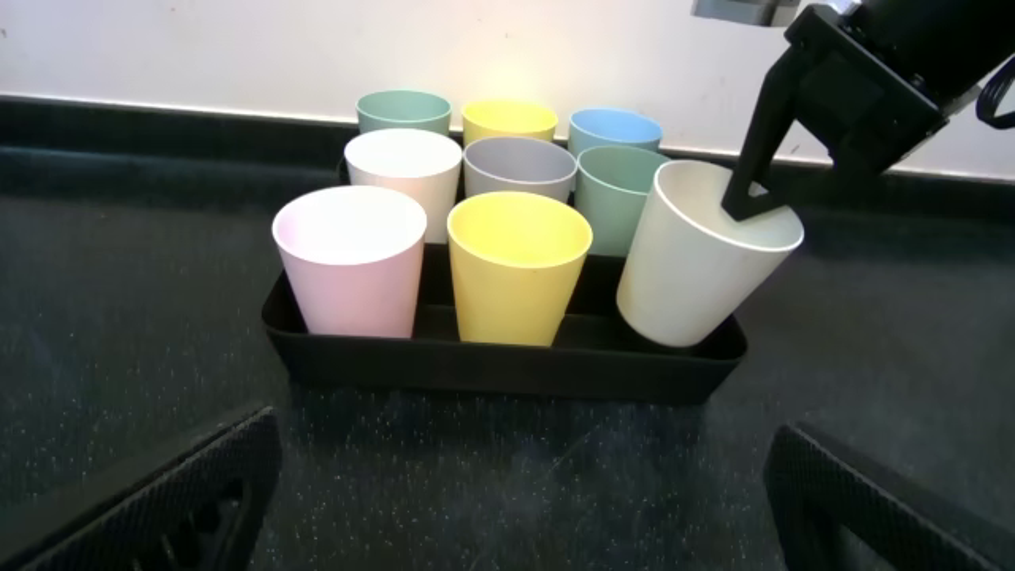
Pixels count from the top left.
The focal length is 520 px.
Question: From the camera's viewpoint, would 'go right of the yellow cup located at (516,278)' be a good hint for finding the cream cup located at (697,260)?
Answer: Yes

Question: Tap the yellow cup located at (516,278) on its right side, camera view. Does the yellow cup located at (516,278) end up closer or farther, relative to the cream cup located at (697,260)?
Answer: Farther

